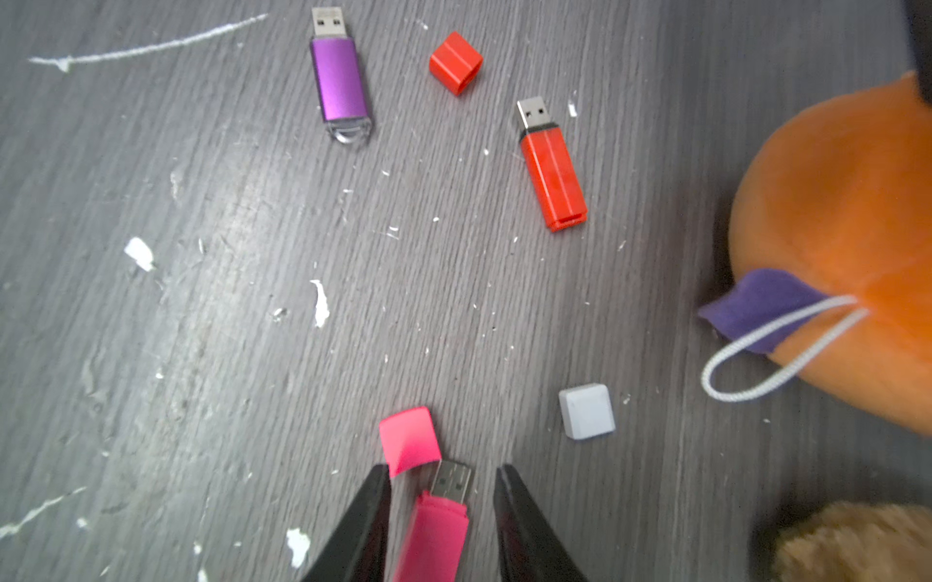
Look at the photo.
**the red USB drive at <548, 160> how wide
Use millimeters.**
~18 millimetres

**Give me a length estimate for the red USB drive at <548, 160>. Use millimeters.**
~54 millimetres

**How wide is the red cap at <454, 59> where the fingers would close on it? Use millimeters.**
~18 millimetres

